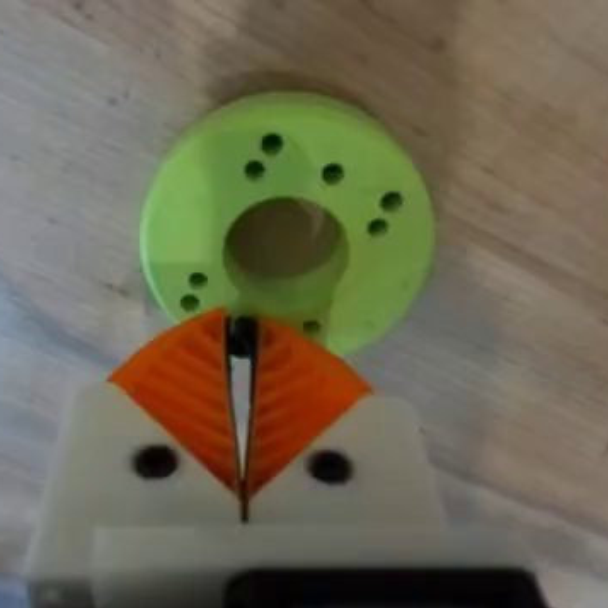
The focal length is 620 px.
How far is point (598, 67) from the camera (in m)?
0.173
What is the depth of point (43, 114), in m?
0.186
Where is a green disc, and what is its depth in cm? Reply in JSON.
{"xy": [286, 155], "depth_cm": 18.5}
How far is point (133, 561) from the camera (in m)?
0.106
